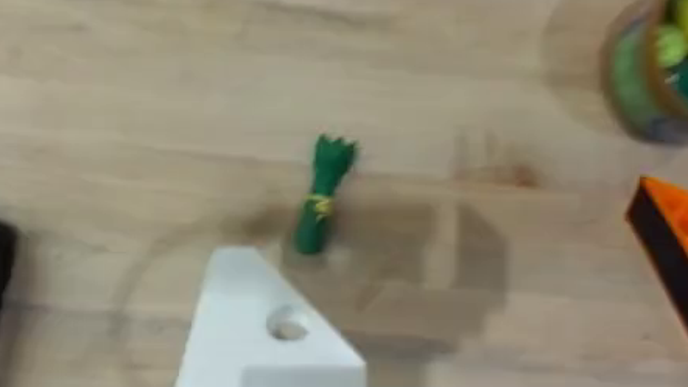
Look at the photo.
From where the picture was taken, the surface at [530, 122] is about 52.0 centimeters away.
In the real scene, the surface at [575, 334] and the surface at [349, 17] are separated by 35.1 centimeters, point to point.
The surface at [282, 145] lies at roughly 50.7 centimeters from the camera.
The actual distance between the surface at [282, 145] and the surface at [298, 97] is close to 4.7 centimeters.
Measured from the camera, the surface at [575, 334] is 48.6 centimeters away.
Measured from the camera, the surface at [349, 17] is 53.2 centimeters away.
